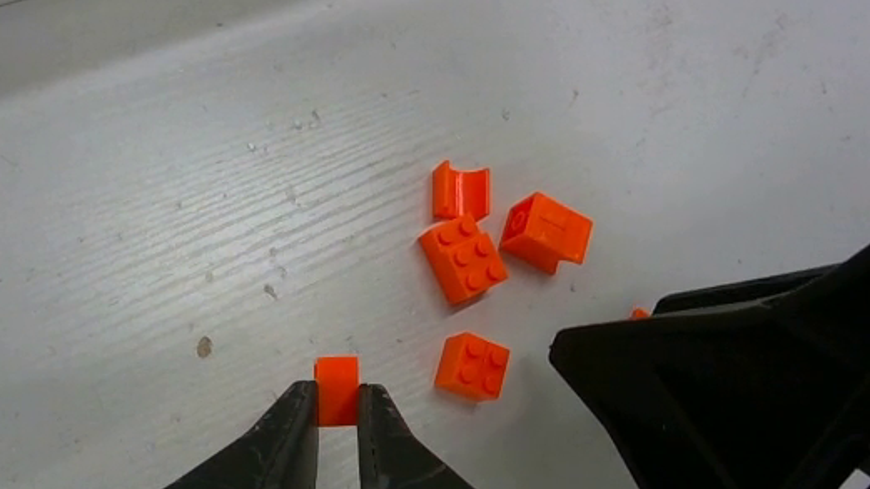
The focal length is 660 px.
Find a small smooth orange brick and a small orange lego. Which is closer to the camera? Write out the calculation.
Small smooth orange brick: at (333, 371), depth: about 15.2 cm
Small orange lego: at (545, 232), depth: about 20.5 cm
Depths: 15.2 < 20.5
Closer to the camera: small smooth orange brick
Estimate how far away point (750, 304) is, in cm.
13.6
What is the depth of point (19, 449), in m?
0.161
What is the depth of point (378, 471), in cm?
9.1
